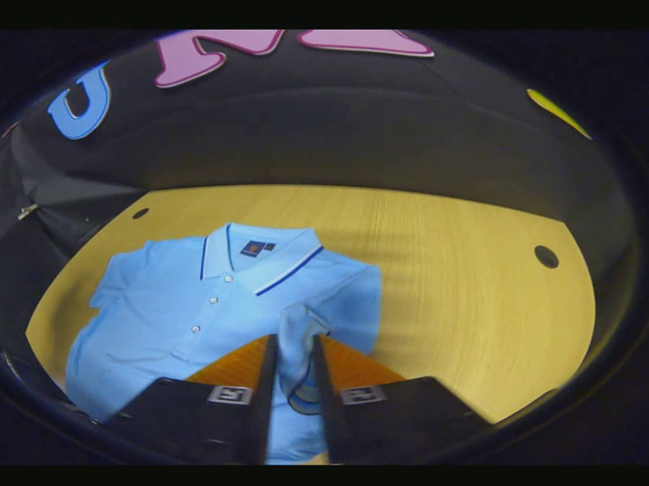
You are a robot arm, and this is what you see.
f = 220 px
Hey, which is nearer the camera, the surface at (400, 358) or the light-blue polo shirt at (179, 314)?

That's the surface at (400, 358).

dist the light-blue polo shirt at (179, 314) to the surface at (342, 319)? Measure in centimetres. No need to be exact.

Roughly 19 cm in a straight line.

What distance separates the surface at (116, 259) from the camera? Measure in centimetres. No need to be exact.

About 27 cm.

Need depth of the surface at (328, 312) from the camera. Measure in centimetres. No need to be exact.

Its depth is about 20 cm.

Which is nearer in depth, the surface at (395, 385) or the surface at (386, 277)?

The surface at (395, 385) sits closer.

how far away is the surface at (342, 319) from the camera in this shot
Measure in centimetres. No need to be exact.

Around 20 cm.

